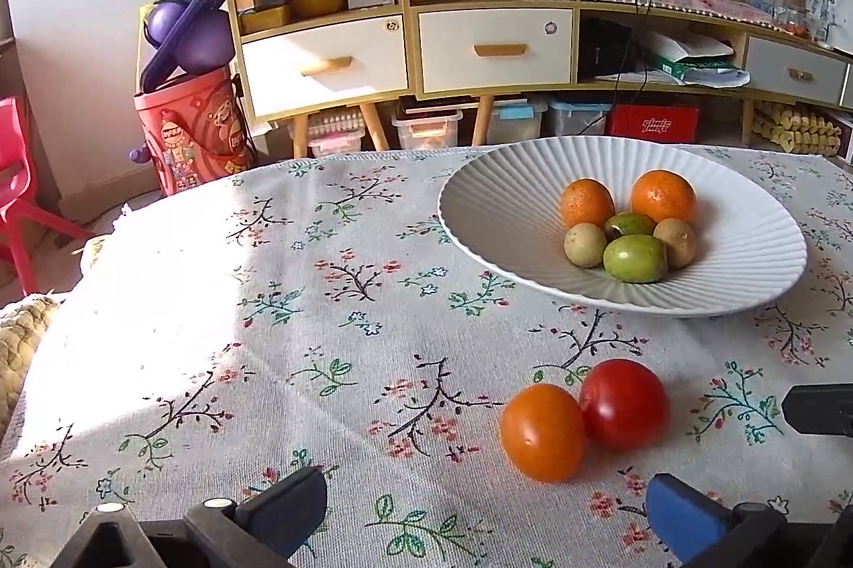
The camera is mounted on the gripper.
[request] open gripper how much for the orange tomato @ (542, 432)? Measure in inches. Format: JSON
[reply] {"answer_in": 1.3}
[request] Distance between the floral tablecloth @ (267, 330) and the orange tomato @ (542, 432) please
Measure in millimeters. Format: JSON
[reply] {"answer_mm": 160}
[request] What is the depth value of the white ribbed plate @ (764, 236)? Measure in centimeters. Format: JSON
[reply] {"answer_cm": 25.9}
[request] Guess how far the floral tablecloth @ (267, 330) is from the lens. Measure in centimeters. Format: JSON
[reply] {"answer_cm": 24.9}
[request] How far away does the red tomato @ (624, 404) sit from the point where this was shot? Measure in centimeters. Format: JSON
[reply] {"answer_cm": 18.4}
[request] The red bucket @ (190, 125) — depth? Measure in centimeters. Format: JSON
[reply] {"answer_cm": 92.1}
